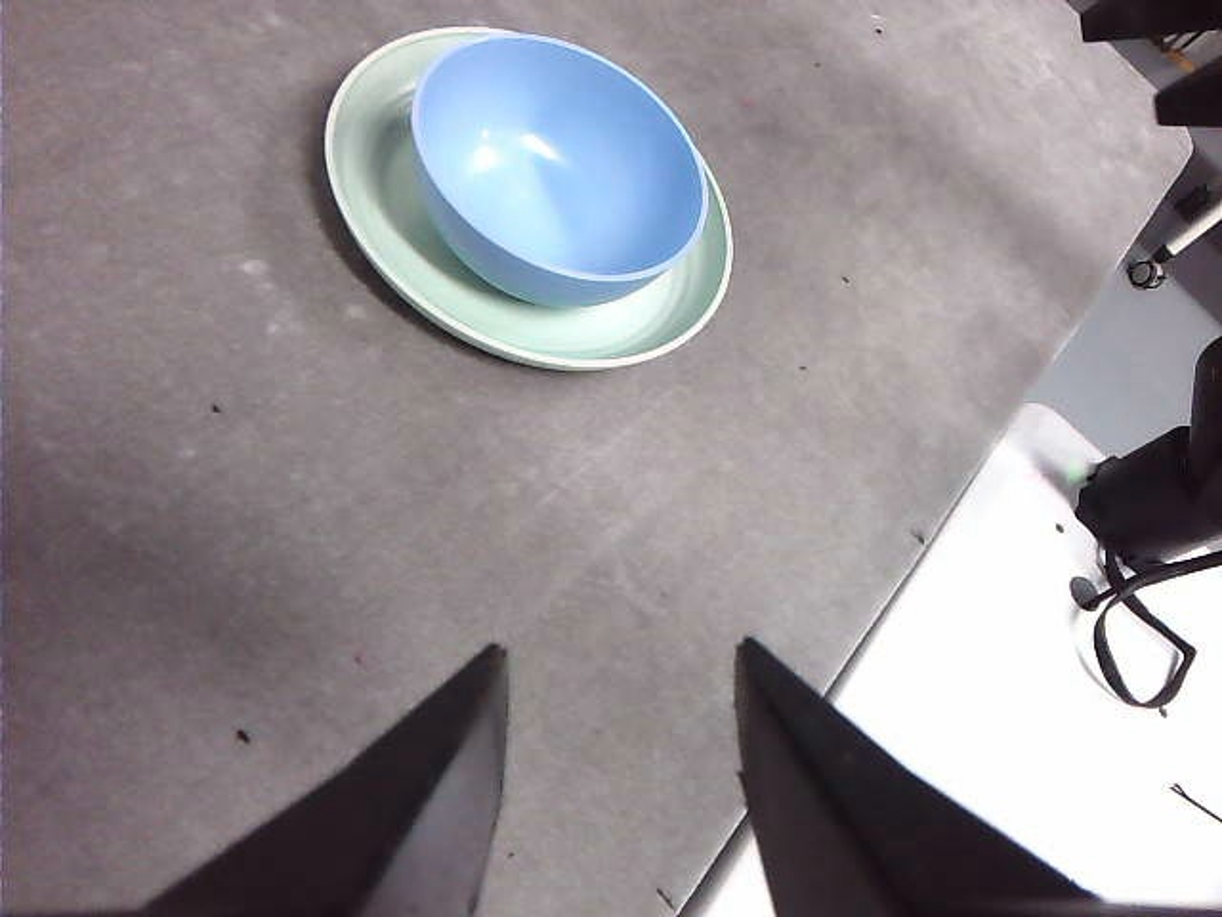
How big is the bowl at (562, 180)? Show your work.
True span: about 13.5 cm
Edges: (470, 44), (633, 289)
Span in the image = sqrt((633 - 470)^2 + (289 - 44)^2) = 294 px
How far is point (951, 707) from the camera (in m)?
0.403
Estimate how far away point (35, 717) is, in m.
0.268
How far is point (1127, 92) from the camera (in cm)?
77.4
